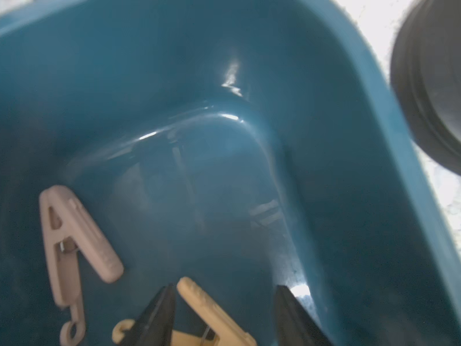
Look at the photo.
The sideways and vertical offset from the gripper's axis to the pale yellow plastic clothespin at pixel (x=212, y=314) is 0.01 m to the left and 0.01 m down.
